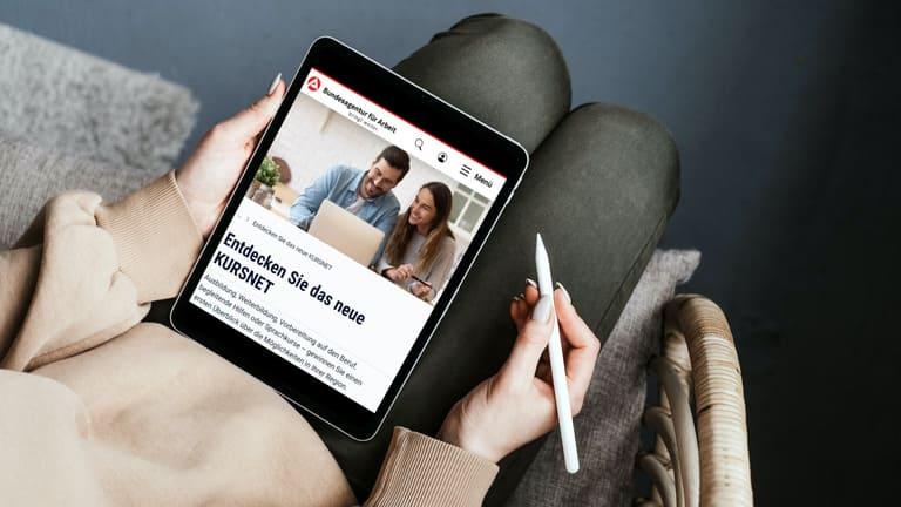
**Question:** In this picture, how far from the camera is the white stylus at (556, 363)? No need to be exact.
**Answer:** around 88 cm

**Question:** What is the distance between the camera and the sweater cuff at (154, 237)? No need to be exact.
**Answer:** around 92 cm

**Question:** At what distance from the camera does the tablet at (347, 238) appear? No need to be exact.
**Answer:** around 92 cm

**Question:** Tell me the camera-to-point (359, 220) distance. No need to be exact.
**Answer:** around 91 cm

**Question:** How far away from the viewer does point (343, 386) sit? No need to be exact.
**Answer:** around 93 cm

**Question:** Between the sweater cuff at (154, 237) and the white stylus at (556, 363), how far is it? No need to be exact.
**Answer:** around 30 cm

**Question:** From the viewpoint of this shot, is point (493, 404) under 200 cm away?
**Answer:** yes

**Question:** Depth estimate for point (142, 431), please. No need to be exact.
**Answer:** around 87 cm

